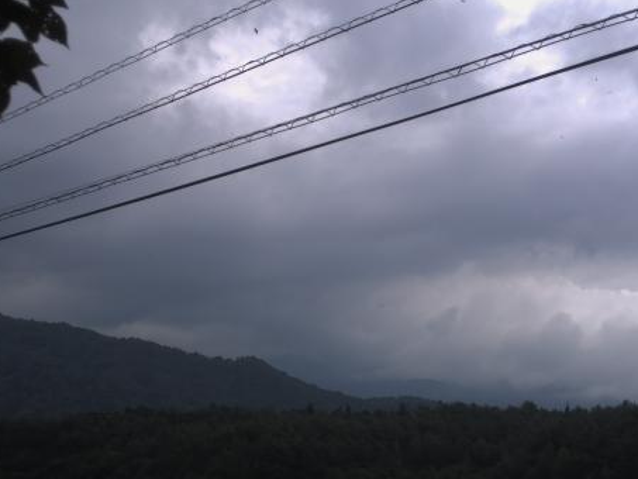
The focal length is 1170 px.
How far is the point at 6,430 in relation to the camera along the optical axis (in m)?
63.9

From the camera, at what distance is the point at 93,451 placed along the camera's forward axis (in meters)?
79.6

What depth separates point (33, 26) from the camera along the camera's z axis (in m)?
4.41

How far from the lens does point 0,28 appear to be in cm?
441

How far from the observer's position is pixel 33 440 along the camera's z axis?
66230 mm

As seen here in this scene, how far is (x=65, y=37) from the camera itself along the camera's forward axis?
14.9ft

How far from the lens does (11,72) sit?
169 inches
